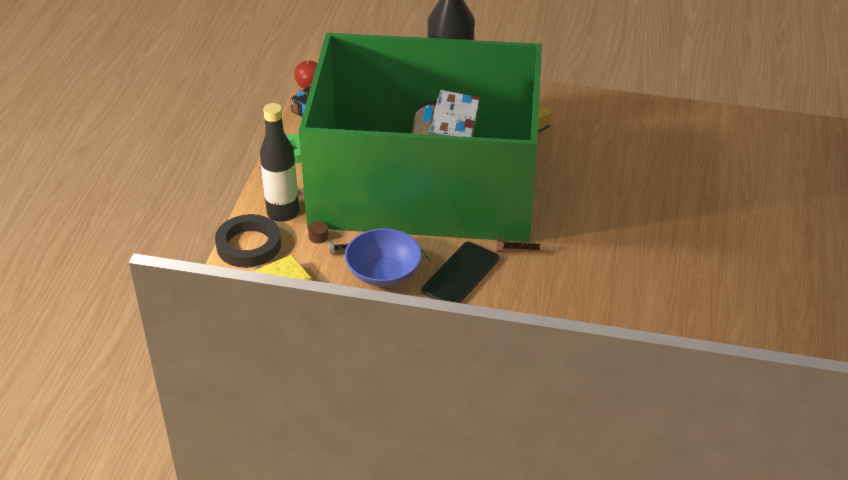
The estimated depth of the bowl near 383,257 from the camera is 7.1 ft.
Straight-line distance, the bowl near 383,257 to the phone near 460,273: 0.5 ft.
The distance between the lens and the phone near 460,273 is 7.0 ft.
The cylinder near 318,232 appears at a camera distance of 7.2 ft.
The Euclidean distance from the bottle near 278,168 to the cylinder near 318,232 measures 0.4 ft.
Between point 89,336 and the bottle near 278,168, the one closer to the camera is the bottle near 278,168.
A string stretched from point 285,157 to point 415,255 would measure 0.9 ft.
